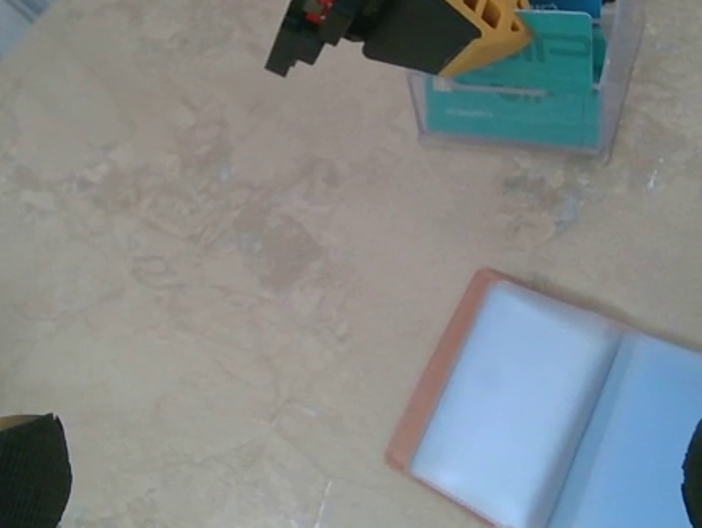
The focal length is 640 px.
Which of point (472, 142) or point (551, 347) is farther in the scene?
point (472, 142)

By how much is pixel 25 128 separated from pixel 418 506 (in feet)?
1.488

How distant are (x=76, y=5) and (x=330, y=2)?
47.1 centimetres

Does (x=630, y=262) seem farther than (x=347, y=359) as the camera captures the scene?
No

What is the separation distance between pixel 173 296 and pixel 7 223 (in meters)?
0.192

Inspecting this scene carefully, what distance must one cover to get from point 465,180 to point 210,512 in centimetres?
22.0

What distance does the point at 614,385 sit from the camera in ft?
0.879

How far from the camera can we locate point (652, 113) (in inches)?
12.44

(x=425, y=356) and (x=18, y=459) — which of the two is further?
(x=425, y=356)

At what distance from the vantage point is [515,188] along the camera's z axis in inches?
13.09

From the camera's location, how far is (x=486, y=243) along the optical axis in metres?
0.328

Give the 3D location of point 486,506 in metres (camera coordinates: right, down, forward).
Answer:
(0.057, 0.101, 0.273)

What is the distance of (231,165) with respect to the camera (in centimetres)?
42.3

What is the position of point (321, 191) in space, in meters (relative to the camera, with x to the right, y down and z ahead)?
(-0.017, -0.044, 0.384)

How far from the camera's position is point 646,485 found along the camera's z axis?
0.818 ft

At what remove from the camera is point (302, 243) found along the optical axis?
1.234 ft

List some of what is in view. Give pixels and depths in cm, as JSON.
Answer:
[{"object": "teal-green credit card", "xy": [560, 46], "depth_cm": 28.3}]

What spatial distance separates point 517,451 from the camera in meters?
0.274
